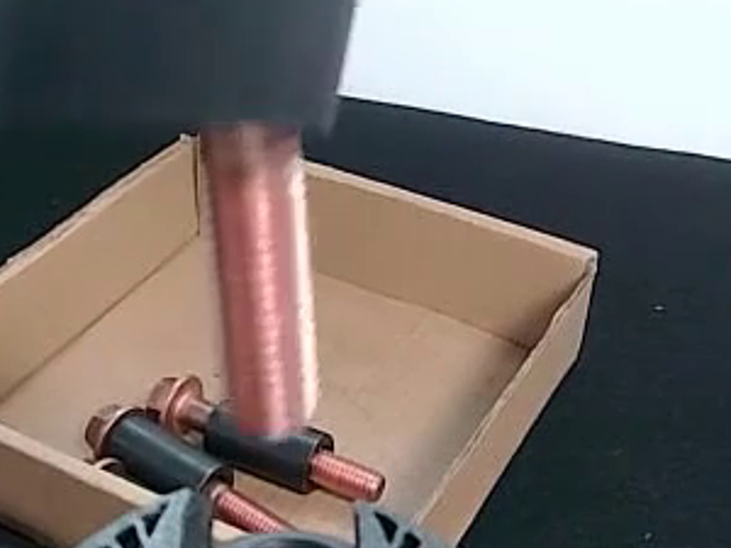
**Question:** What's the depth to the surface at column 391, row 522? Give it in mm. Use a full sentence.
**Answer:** The range from the camera to the surface at column 391, row 522 is 126 mm.

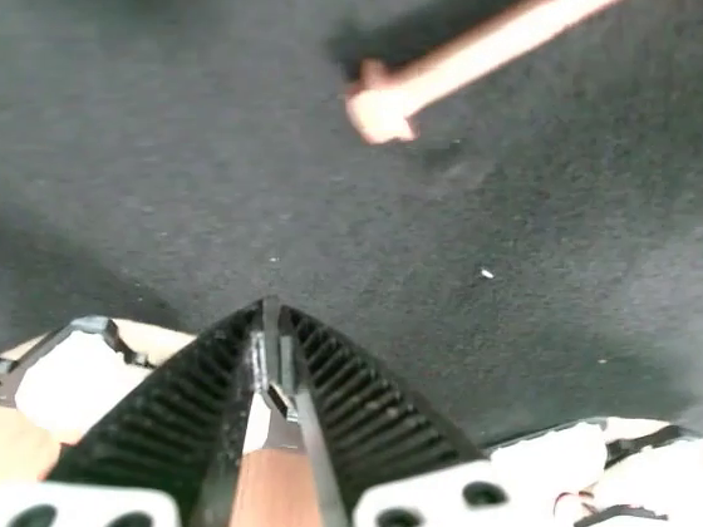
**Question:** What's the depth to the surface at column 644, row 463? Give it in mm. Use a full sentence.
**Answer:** The range from the camera to the surface at column 644, row 463 is 254 mm.

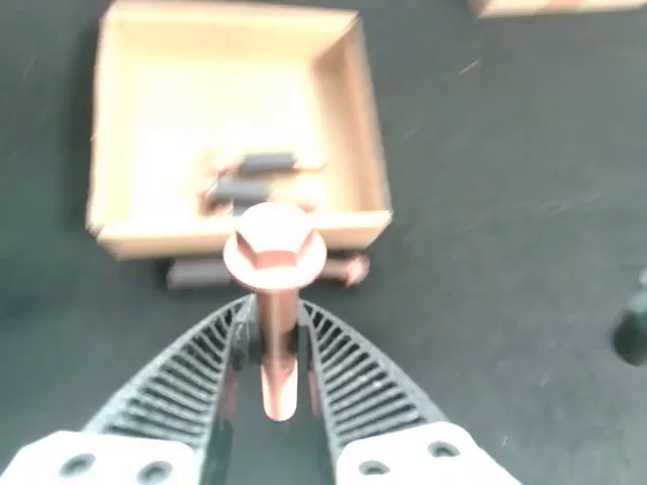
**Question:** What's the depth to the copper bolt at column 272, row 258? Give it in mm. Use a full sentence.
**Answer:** The range from the camera to the copper bolt at column 272, row 258 is 99 mm.

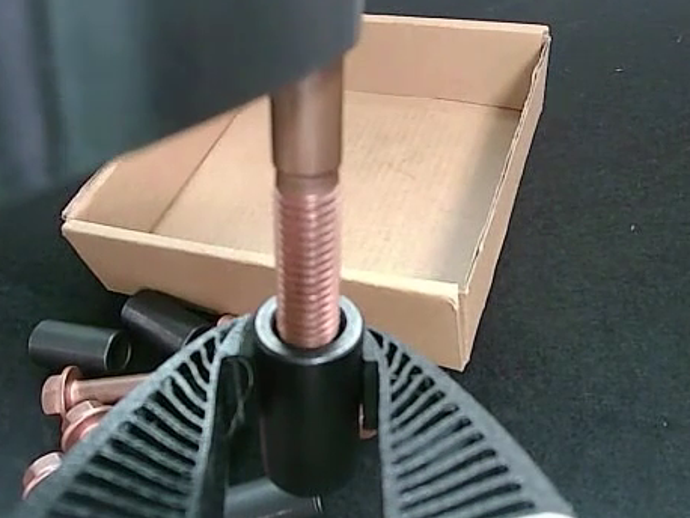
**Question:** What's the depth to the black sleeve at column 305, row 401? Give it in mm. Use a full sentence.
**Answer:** The range from the camera to the black sleeve at column 305, row 401 is 114 mm.

